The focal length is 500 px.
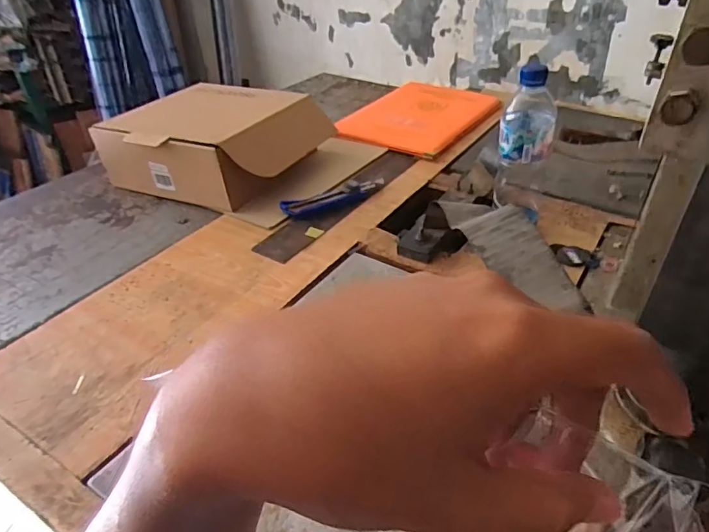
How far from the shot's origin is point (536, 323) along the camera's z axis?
13.0cm

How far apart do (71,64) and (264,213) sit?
2.012 meters

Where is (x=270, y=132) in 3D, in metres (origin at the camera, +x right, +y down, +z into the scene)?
(-0.130, -0.210, 0.802)

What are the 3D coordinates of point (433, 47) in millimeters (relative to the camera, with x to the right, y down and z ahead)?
(283, -776, 1782)

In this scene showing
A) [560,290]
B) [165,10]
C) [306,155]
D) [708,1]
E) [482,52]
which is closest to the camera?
[708,1]

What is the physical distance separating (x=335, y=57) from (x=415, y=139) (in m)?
1.277

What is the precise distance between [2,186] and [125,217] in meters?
2.127

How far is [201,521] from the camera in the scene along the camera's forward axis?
0.632 ft

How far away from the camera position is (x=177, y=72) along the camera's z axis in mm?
2140

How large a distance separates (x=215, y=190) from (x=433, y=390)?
2.289ft

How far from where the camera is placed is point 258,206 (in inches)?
30.76

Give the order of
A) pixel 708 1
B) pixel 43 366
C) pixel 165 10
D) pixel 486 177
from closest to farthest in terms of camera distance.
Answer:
pixel 708 1, pixel 43 366, pixel 486 177, pixel 165 10

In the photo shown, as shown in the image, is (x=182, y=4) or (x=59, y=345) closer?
(x=59, y=345)

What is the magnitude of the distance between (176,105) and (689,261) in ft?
2.810

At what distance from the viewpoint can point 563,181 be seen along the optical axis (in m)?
0.840

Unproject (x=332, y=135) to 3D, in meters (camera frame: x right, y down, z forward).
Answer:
(-0.038, -0.238, 0.925)

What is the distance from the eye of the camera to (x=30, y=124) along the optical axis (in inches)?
95.77

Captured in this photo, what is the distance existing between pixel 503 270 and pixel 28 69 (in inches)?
94.93

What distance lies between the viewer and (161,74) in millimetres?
2103

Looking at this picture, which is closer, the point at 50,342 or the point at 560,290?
the point at 560,290

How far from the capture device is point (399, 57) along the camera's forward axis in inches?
74.11

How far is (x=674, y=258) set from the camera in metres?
0.218
